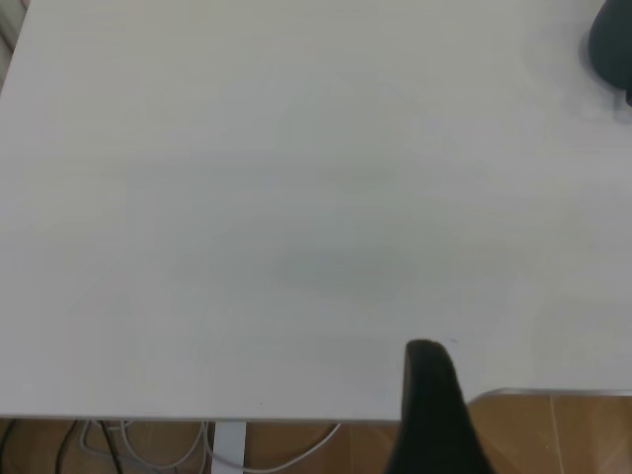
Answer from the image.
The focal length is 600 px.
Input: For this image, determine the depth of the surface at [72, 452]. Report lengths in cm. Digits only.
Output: 125.5
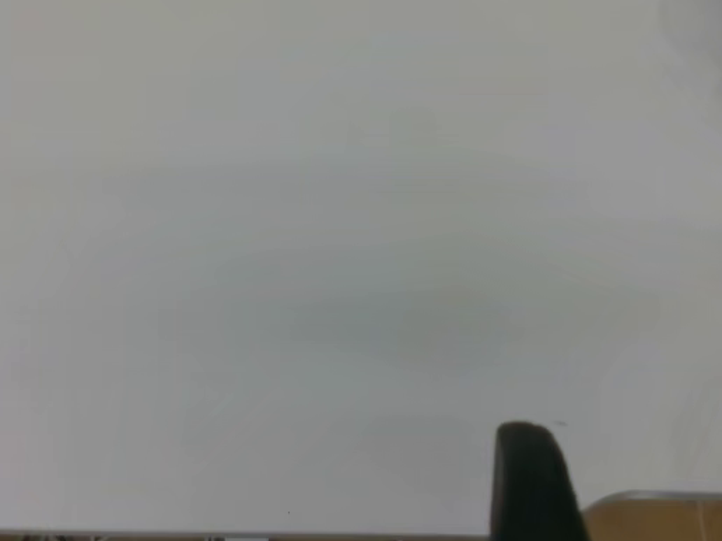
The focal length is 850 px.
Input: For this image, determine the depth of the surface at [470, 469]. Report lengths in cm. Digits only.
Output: 10.8
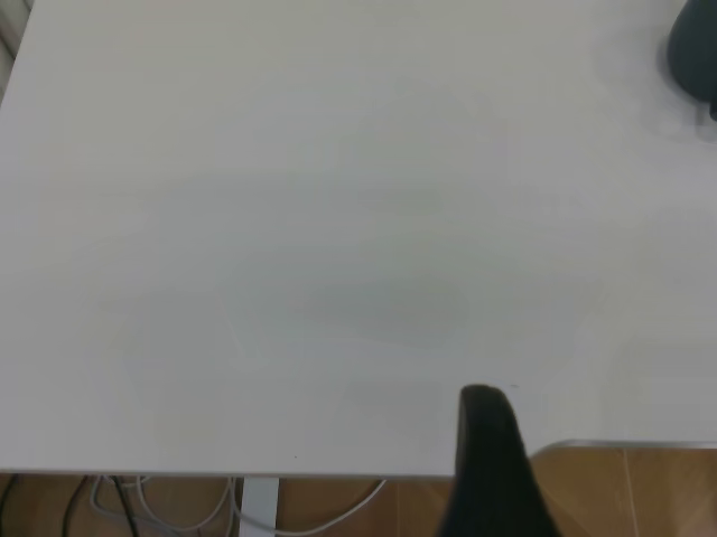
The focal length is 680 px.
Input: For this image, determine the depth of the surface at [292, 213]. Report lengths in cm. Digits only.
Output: 53.1
